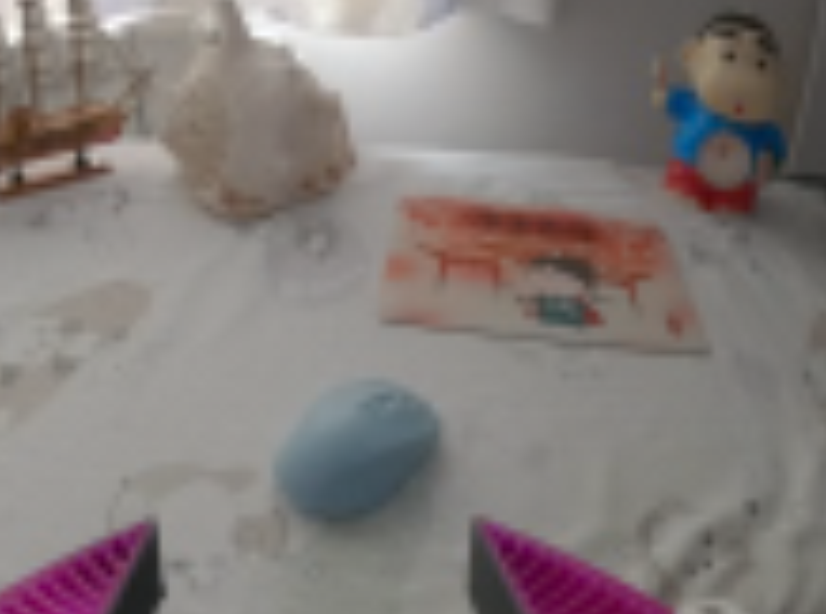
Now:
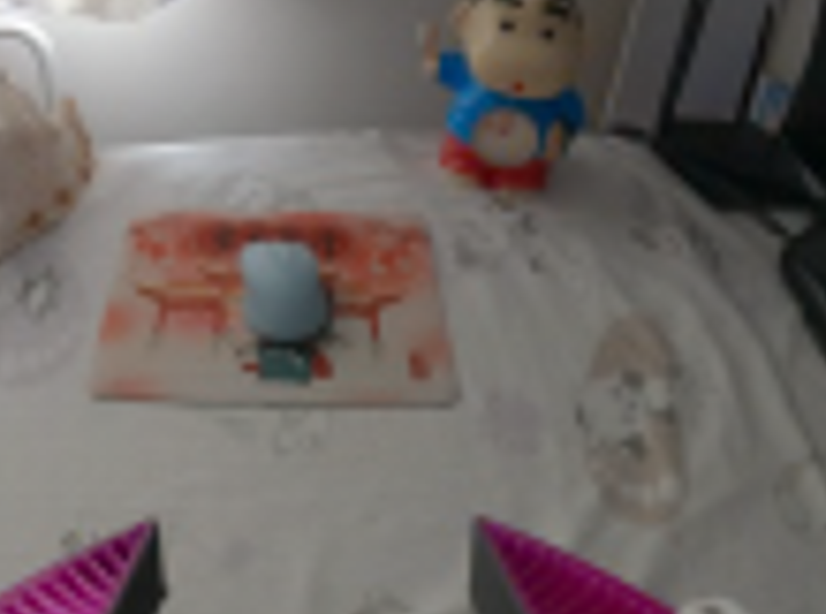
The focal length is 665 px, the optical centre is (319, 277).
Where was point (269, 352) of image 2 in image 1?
[545, 303]
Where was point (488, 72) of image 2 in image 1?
[714, 97]
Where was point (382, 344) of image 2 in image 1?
[641, 307]
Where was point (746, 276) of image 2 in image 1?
out of view
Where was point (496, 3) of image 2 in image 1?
[718, 38]
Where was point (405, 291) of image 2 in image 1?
[654, 271]
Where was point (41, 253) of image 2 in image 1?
[315, 212]
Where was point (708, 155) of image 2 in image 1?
out of view
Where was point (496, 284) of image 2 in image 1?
[726, 276]
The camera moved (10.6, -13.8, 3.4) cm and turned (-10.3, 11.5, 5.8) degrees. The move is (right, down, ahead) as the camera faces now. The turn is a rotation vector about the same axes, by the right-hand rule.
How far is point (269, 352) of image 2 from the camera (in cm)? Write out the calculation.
In image 1: (545, 303)
Lens distortion: too large to triangulate
Depth ≈ 48.0 cm
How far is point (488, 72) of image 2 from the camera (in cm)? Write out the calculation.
In image 1: (714, 97)
Lens distortion: too large to triangulate
Depth ≈ 54.8 cm
